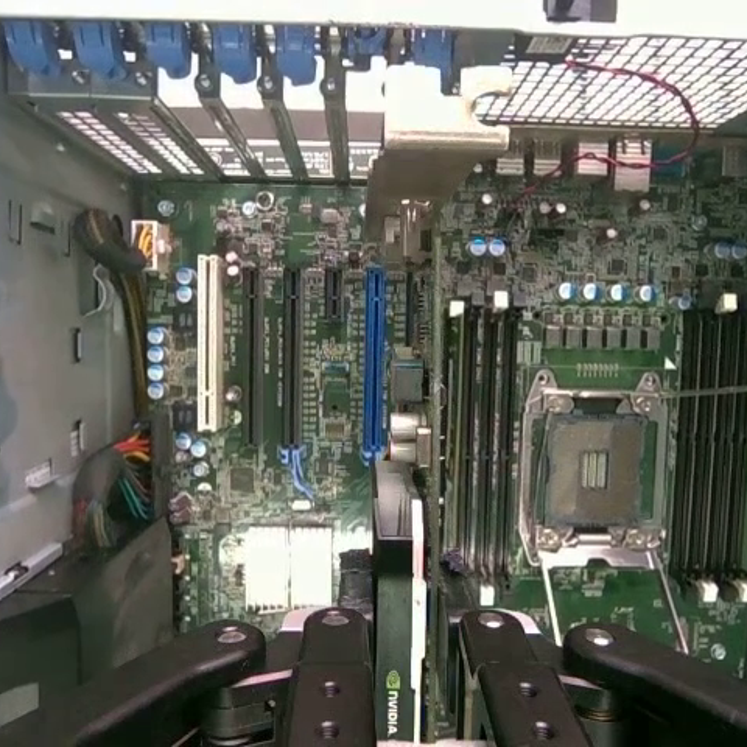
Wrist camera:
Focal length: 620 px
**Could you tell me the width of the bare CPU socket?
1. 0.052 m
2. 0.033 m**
1. 0.052 m

